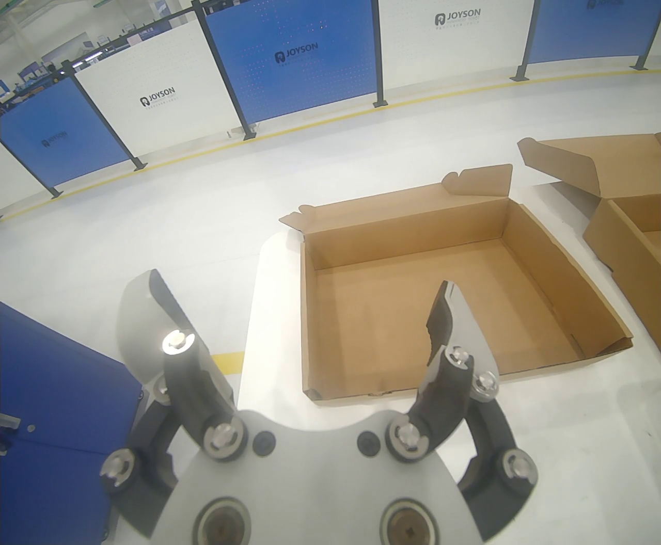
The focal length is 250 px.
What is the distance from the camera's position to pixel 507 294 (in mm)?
322

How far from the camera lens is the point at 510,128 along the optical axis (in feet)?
6.370

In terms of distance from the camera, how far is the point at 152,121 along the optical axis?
9.309ft

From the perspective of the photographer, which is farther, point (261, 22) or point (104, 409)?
point (261, 22)

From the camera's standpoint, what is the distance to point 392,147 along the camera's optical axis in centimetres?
214.8

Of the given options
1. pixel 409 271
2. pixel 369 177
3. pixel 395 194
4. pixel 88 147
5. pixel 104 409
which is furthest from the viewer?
pixel 88 147

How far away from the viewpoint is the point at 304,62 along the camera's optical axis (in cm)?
245.8

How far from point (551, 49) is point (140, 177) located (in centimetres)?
489.7

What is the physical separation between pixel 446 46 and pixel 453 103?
0.583m

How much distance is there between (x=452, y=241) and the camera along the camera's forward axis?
0.387 m

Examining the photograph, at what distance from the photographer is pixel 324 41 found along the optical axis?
2.315 m

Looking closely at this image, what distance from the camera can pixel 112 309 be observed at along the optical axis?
5.328 feet

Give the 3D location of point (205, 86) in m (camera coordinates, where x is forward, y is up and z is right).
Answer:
(2.605, 2.039, -1.257)

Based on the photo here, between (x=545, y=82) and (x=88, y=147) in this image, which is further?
(x=88, y=147)

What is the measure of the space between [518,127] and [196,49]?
3.081 metres

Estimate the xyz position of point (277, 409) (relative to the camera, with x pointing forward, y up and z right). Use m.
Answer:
(0.297, -0.166, -0.053)

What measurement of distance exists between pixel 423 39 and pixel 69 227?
4237 mm

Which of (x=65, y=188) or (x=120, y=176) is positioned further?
(x=65, y=188)

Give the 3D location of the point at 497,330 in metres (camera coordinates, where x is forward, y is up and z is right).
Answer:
(0.297, -0.071, 0.218)

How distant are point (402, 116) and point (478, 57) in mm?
1064

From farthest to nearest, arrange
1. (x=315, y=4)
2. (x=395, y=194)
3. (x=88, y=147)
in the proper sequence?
(x=88, y=147) → (x=315, y=4) → (x=395, y=194)

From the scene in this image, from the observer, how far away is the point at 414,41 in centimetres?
232.9

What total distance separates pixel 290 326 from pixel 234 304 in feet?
3.875
